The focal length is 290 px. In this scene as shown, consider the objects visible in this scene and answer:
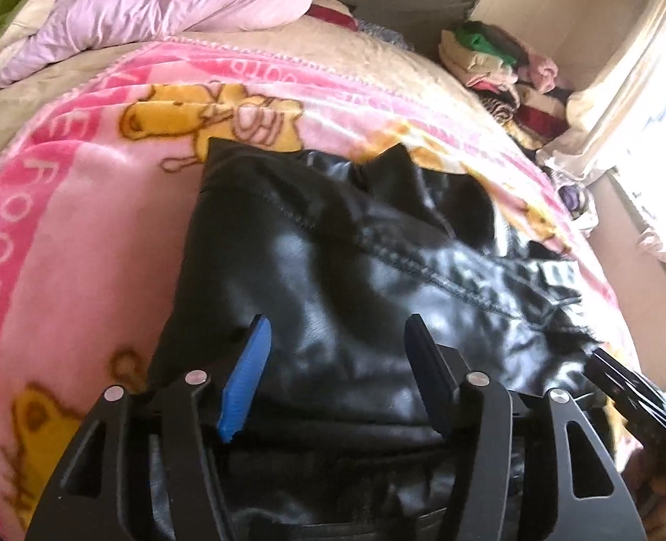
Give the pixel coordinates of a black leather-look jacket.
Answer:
(336, 280)

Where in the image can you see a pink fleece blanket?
[75, 213]

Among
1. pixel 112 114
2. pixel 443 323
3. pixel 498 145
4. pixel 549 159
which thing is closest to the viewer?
pixel 443 323

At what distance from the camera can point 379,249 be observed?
0.17 metres

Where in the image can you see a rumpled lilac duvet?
(184, 0)

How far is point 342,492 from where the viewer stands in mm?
122

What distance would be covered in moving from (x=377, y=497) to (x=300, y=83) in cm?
51.2

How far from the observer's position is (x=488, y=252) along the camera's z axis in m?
0.27

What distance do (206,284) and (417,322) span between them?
0.10 m

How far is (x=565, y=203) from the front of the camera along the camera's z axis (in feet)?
3.92

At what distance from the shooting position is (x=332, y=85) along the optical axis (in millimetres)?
435

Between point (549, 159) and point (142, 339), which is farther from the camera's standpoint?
point (549, 159)

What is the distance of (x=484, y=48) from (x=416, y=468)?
1.81 m

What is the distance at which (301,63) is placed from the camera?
46.2 centimetres

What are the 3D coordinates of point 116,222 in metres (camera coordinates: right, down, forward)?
(-0.150, -0.030, 0.160)

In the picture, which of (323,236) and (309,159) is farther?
(309,159)

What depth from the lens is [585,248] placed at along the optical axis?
1.647ft

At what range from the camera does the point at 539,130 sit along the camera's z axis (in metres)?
1.31

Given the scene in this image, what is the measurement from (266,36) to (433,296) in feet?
2.64

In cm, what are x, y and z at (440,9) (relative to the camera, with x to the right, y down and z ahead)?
(68.2, -162.9, 119.0)
